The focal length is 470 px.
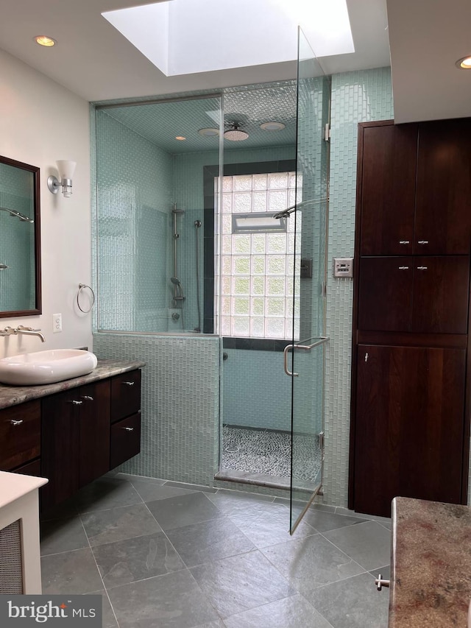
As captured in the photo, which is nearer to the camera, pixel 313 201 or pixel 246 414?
pixel 313 201

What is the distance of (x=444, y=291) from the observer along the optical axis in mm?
2555

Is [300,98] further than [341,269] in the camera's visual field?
No

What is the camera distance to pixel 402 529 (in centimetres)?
108

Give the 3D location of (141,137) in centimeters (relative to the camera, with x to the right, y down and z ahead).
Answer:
(-66, -124, 328)

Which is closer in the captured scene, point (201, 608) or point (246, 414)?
point (201, 608)

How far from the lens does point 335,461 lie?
2.84m

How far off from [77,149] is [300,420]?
88.7 inches

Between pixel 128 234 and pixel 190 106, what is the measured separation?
95 centimetres

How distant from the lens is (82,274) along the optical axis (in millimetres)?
3188

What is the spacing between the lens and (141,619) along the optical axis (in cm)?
183

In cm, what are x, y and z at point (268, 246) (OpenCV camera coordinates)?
(26, -53, 369)

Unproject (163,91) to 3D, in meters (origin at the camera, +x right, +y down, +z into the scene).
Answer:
(-0.47, -1.44, 3.04)

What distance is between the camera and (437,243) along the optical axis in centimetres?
255

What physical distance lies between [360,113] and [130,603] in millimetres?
2717

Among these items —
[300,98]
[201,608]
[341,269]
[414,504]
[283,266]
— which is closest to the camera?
[414,504]

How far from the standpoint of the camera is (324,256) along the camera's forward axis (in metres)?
2.77

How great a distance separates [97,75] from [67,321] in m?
1.51

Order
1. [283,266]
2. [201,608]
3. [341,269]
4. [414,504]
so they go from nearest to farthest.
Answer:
1. [414,504]
2. [201,608]
3. [341,269]
4. [283,266]

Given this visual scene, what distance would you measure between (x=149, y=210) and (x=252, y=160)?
2.75 ft

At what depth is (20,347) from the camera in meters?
2.63

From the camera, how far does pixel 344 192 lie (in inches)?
108

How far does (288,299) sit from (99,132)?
1836mm
